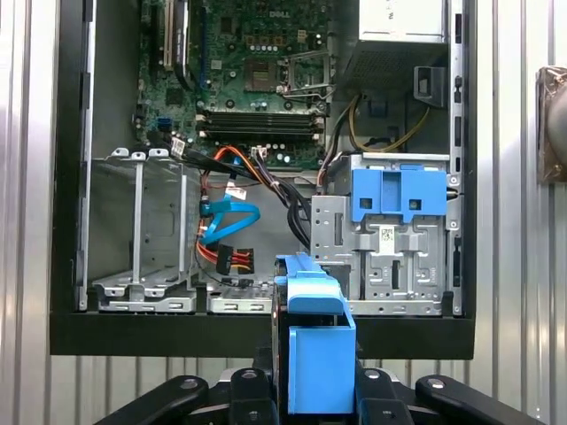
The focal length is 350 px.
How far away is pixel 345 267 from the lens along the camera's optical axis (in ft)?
1.02

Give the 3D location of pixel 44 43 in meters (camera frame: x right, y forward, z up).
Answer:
(-0.319, 0.469, 0.233)

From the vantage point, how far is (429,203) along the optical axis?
11.83 inches

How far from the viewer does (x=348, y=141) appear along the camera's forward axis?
46.3 centimetres

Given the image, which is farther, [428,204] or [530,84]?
[530,84]

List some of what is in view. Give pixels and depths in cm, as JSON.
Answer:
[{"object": "blue latch", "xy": [399, 196], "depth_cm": 30.3}, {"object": "disk", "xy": [314, 355], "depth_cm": 10.9}]

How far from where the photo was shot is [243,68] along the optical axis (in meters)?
0.46

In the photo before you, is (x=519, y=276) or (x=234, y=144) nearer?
(x=234, y=144)

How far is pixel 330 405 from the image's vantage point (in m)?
0.11

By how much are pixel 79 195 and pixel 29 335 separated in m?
0.29

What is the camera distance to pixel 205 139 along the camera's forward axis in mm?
448

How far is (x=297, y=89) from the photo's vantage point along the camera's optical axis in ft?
1.46

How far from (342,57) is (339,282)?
0.25m

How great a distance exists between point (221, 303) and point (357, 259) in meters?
0.12

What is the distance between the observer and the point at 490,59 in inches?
19.05

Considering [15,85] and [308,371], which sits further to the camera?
[15,85]

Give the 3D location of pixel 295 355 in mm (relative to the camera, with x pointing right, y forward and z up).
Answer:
(4, 109, -43)

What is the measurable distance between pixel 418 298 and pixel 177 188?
32.0 cm
